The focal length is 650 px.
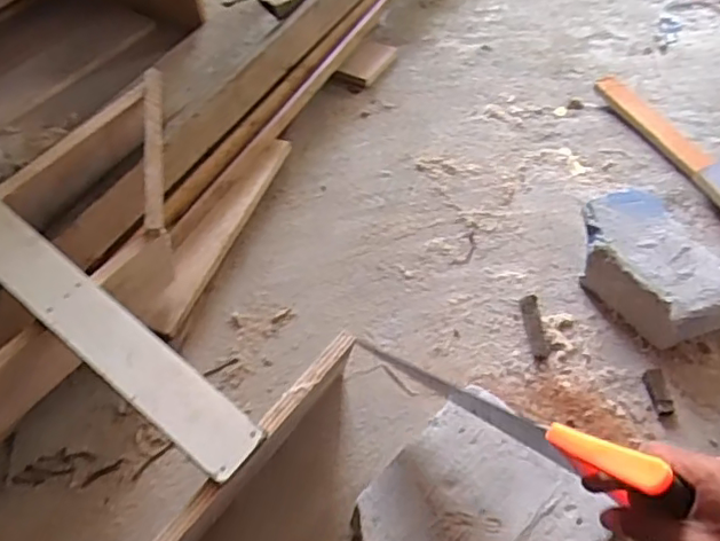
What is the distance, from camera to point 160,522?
0.735 metres

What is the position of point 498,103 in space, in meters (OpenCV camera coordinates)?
(0.239, -0.289, 1.153)

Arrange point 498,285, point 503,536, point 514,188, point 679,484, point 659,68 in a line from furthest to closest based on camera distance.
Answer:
point 659,68
point 514,188
point 498,285
point 503,536
point 679,484

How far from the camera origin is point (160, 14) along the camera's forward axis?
1242 millimetres

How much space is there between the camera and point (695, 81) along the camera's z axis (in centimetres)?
118.8

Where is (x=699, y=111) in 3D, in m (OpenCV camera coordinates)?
(0.571, -0.267, 1.144)

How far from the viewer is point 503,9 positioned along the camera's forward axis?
1.339m

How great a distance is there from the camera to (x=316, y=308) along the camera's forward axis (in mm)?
892

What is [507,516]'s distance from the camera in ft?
2.141

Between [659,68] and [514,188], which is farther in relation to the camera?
[659,68]

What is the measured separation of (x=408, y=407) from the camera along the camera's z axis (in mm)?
804

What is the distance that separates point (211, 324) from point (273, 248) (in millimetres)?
157

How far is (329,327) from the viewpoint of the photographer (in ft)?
2.872

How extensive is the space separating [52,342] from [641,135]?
0.933 m

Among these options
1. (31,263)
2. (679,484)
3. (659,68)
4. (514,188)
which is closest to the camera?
(679,484)

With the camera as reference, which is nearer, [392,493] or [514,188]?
[392,493]

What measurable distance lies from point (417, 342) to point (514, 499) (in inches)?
9.81

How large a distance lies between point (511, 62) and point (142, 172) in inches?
29.13

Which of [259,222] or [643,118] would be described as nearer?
[259,222]

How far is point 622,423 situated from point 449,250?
318 mm

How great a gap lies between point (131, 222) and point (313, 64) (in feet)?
1.574

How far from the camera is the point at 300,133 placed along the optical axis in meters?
1.071

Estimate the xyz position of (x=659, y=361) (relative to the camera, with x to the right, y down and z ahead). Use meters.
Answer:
(0.366, 0.111, 0.827)
